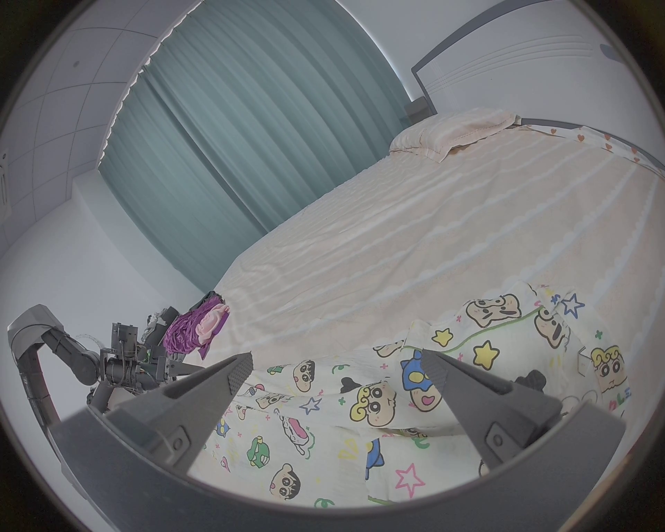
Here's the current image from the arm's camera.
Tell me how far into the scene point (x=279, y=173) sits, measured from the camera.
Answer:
143.0 centimeters
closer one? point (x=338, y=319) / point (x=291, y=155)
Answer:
point (x=338, y=319)
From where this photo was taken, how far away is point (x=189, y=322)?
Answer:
63.3 centimeters
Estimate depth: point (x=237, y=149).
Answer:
129.0 centimeters
